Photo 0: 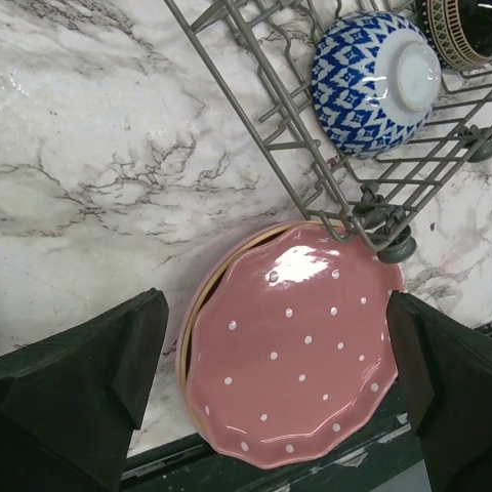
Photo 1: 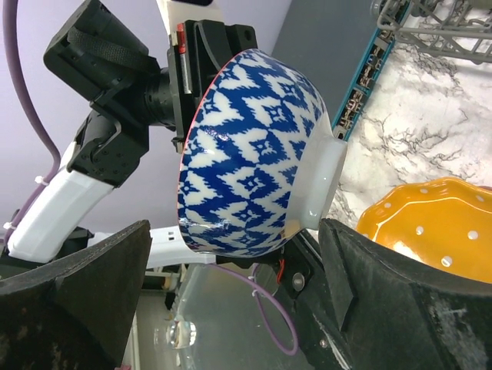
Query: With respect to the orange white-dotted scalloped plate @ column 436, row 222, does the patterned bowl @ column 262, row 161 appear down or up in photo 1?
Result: Up
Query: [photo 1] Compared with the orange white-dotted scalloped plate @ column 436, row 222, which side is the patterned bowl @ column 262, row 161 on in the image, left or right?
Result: Left
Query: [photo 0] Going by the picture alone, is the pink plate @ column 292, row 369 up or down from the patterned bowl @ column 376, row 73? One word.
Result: Down
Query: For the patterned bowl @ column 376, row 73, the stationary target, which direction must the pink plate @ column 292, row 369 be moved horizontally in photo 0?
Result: Right
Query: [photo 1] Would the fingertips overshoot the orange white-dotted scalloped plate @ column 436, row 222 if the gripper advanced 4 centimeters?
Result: No
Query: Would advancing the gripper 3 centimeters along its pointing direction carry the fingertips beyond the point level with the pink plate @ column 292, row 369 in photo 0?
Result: No
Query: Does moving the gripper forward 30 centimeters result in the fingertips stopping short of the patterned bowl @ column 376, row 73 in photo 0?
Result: No
